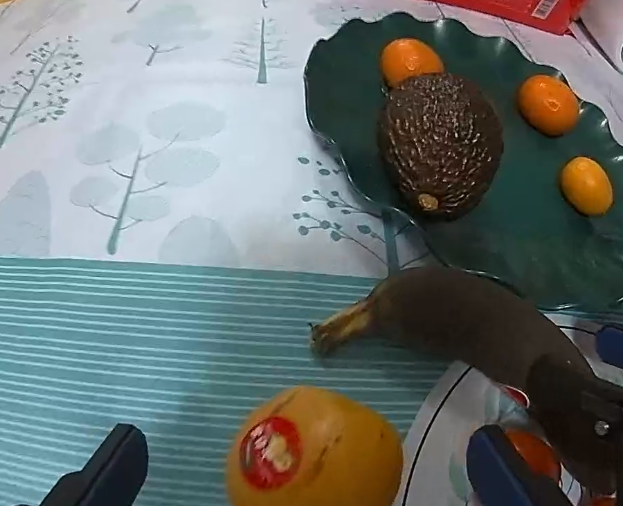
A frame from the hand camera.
<question>Can you tell if point x=295, y=219 is closer to the camera than point x=25, y=48?</question>
<answer>yes</answer>
<question>How far is point x=302, y=123 from where the picture was taken? Answer in meters.</question>
<answer>0.234 metres</answer>
<question>In this image, which is closer: point x=549, y=93 or point x=430, y=38?</question>
<answer>point x=549, y=93</answer>
<question>Where along the depth axis is point x=479, y=372, counting from the camera? Answer in meters.</question>
<answer>0.170 metres</answer>
